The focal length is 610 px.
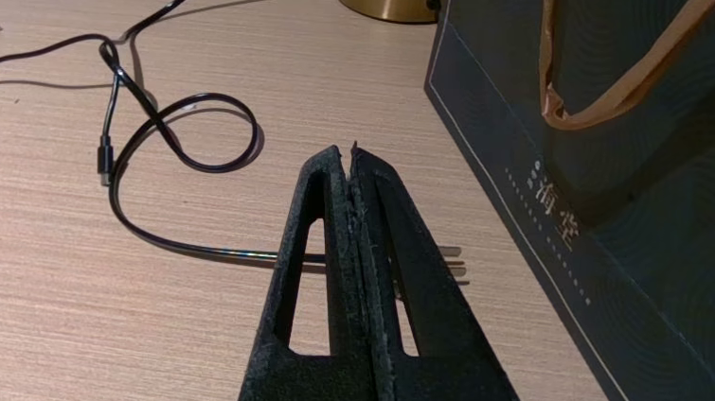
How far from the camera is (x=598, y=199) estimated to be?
0.269 metres

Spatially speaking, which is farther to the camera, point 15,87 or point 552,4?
point 15,87

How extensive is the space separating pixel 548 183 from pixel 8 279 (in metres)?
0.266

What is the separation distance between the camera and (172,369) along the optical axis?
0.258m

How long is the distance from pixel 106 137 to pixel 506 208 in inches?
9.12

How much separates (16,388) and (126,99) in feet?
0.695

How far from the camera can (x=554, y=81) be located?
0.279 meters

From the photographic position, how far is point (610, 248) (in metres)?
0.265

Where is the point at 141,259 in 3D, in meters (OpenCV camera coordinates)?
(-0.109, 0.030, 0.300)

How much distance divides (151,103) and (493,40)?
22.0cm

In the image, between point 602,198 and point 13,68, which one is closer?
point 602,198

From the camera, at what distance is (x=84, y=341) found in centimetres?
26.2

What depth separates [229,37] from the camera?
0.466 metres

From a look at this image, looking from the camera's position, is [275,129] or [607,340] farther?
[275,129]

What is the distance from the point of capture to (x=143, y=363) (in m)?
0.258

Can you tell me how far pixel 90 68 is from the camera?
1.374ft

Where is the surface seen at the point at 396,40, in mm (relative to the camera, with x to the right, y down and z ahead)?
(29, -126, 484)
